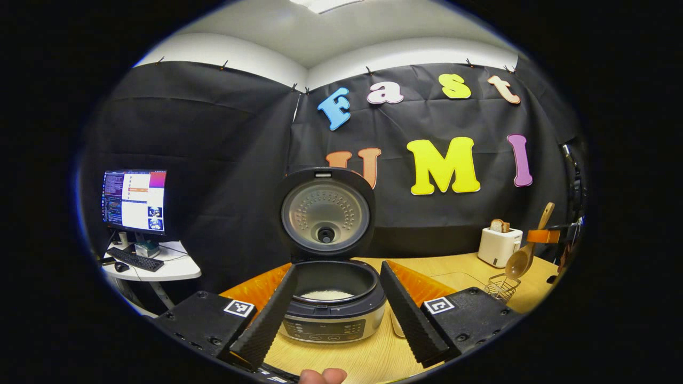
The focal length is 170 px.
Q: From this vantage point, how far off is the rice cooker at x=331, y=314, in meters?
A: 0.172
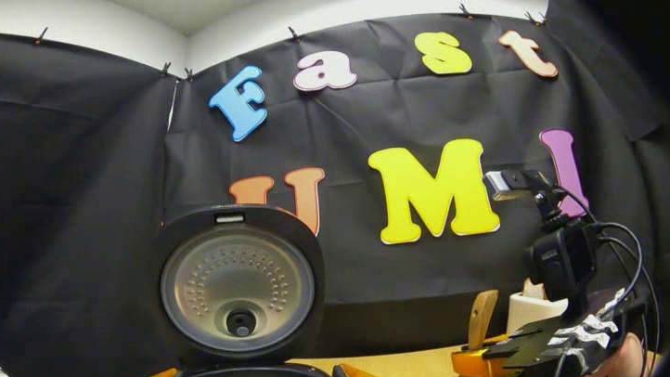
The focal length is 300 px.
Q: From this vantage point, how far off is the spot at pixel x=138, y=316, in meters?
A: 0.704
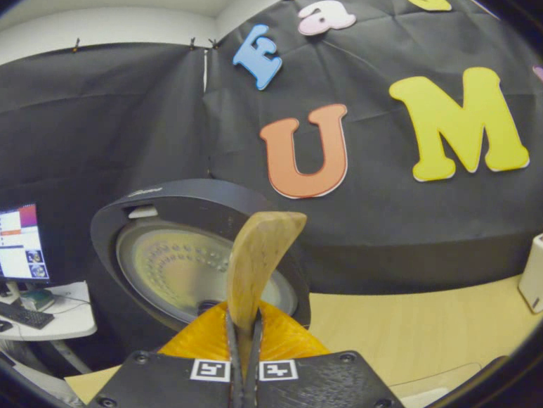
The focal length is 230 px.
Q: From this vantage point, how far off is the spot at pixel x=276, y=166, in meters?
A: 0.815
